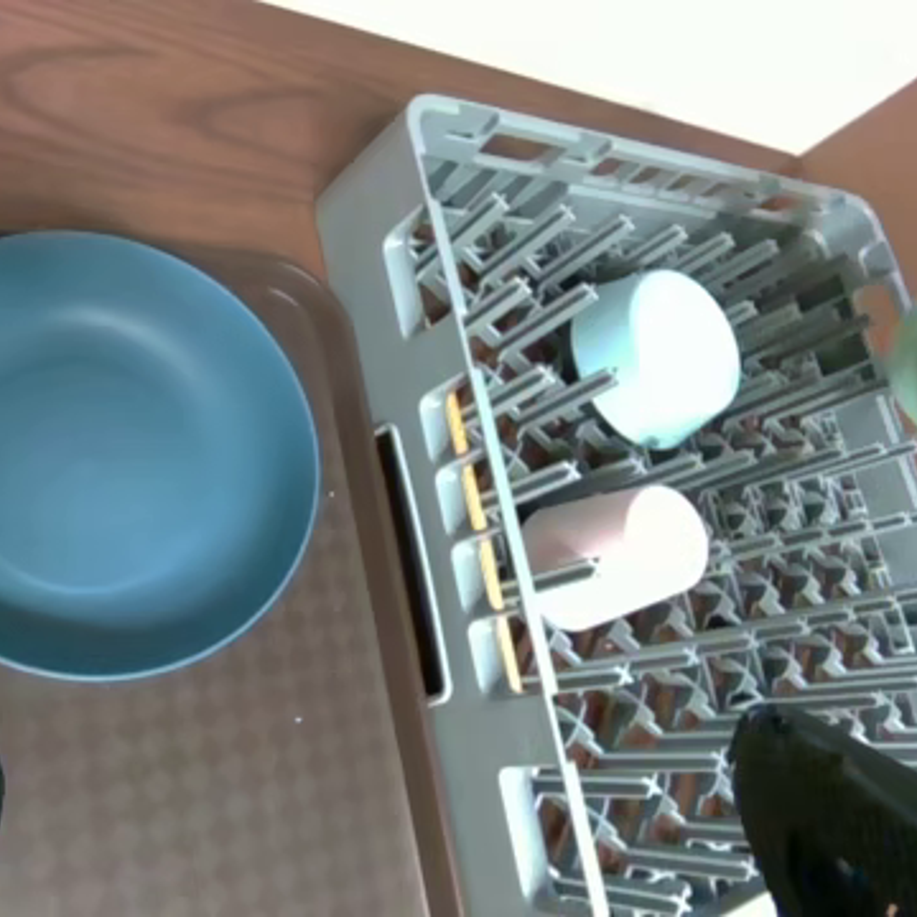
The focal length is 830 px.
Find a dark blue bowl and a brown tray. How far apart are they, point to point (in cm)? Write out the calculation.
Dark blue bowl: pixel (80, 454), depth ≈ 39.6 cm
Brown tray: pixel (227, 780), depth ≈ 38.8 cm
Offset in the image plane ≈ 16.9 cm
Depth offset = 39.6 − 38.8 = 0.8 cm
Distance = √(offset in the image plane² + depth offset²) = √(16.9² + 0.8²) = 16.9 cm
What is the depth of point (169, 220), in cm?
46.9
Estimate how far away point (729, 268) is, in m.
0.665
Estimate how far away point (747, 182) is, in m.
0.608
